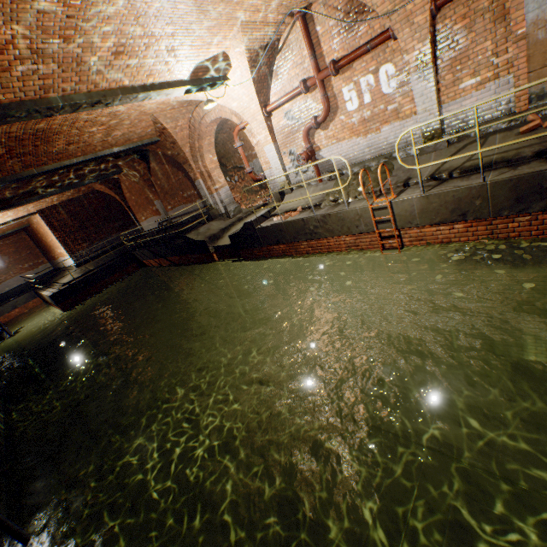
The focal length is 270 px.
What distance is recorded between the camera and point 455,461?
5.85 metres

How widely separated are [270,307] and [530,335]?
26.3 feet

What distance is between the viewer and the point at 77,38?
4480 millimetres

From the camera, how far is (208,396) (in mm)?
11000

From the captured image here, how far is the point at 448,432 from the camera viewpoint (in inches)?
247

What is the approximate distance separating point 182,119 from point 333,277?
29.5 feet

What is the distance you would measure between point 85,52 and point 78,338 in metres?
21.2

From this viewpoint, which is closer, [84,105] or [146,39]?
[146,39]

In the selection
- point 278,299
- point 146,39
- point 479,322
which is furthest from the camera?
point 278,299

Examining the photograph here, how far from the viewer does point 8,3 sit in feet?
11.4

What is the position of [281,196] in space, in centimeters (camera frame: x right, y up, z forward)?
(30, 289, 1023)

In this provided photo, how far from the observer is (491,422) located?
6016 millimetres

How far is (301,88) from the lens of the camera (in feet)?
26.1

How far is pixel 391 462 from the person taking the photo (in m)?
6.36

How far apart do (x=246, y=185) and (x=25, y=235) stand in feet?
68.4

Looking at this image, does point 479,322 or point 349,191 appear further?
point 349,191

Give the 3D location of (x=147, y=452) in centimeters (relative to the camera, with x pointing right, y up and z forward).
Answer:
(-444, -631, 963)

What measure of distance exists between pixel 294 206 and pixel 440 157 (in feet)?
14.1

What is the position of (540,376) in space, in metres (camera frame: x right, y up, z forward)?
(5.86, -2.26, 6.00)

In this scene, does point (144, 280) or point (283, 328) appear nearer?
point (283, 328)

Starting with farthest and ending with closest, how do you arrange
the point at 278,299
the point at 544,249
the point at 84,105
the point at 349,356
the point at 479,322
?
the point at 278,299, the point at 349,356, the point at 479,322, the point at 84,105, the point at 544,249

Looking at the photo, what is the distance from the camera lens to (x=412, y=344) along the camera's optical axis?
7848mm

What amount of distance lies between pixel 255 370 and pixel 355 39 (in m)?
10.8
